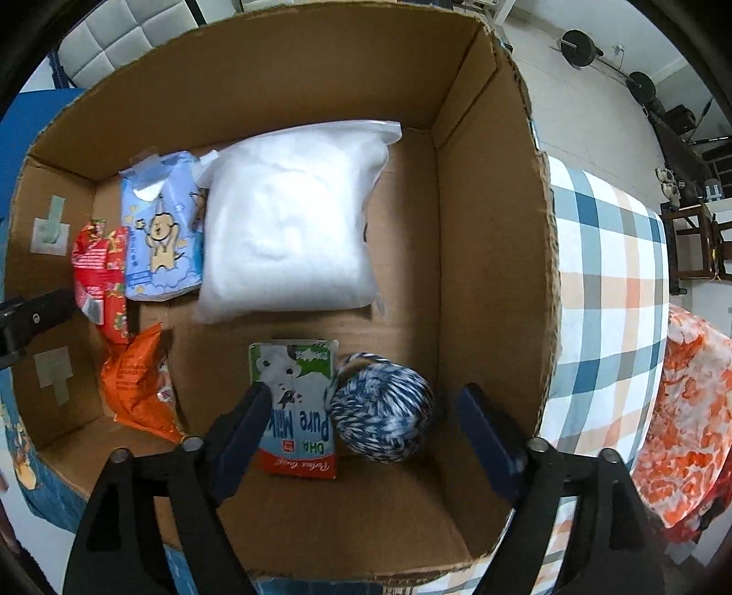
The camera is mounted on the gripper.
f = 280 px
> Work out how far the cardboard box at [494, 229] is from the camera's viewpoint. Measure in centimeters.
10.7 centimeters
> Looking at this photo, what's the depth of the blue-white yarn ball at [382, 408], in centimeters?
12.7 centimeters
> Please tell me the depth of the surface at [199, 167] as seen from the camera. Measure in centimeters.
13.5 centimeters
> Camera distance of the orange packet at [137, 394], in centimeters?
13.8 centimeters
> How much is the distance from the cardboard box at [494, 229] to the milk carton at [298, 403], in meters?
0.131 meters
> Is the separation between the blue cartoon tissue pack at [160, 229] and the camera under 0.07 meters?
no
